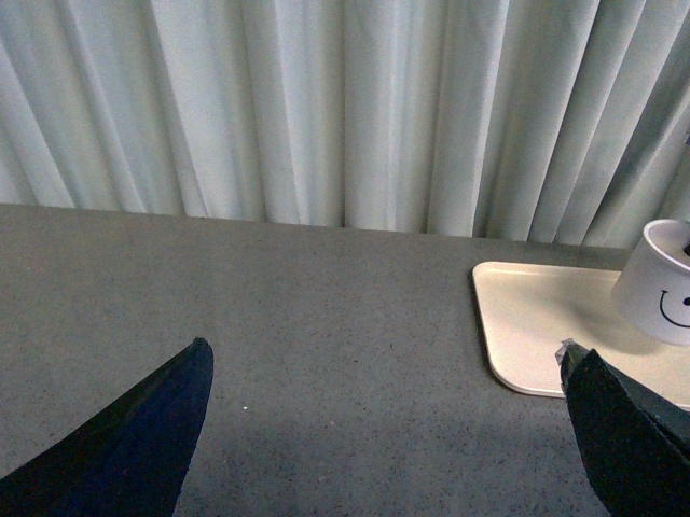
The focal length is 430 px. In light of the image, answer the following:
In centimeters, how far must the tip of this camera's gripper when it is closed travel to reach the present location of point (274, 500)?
26.5

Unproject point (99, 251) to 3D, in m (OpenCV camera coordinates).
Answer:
(-0.359, -0.020, 0.627)

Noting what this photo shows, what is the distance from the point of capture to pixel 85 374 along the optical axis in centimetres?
41.6

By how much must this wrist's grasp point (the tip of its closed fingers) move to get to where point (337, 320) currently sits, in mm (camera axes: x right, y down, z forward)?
(-17, 43, 396)

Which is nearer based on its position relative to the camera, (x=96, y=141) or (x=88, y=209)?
(x=96, y=141)

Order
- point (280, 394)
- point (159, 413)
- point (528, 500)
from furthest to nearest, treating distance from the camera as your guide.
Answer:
point (280, 394) > point (528, 500) > point (159, 413)

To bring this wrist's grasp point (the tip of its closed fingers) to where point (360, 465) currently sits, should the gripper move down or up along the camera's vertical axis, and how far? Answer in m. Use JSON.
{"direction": "down", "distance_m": 0.137}

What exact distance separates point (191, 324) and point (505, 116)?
0.494m

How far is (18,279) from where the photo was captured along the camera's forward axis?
558 millimetres

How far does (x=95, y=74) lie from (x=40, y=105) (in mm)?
131

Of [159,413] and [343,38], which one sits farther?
[343,38]

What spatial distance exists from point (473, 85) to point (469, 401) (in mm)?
383

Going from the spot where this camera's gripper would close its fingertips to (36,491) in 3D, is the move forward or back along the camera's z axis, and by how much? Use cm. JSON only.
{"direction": "back", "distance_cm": 4.4}

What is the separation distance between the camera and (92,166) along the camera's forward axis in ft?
2.329

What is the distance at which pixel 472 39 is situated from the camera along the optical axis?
0.512 m

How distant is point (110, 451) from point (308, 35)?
592 millimetres

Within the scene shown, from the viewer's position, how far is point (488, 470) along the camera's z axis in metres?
0.337

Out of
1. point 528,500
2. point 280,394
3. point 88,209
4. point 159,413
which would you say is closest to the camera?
point 159,413

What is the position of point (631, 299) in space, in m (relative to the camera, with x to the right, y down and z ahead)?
(0.279, 0.034, 0.415)

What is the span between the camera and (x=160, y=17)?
0.522 metres

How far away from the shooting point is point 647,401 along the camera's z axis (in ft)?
0.254

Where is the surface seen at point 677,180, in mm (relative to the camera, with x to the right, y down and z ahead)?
(469, -119, 600)

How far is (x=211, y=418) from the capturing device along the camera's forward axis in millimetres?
373

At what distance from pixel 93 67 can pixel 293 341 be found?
47.1 centimetres

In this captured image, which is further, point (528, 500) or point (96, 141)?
point (96, 141)

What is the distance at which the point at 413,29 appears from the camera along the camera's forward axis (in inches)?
21.10

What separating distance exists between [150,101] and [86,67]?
86 millimetres
